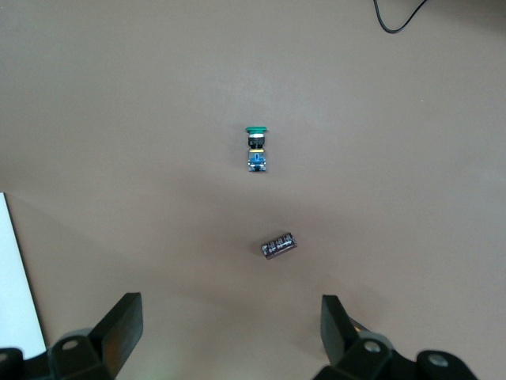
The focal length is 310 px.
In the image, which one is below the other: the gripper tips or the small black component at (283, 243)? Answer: the gripper tips
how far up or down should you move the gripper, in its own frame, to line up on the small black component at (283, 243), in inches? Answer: 3.3 inches down
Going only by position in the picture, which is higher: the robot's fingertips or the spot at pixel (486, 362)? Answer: the robot's fingertips
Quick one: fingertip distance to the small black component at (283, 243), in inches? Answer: 16.2 inches
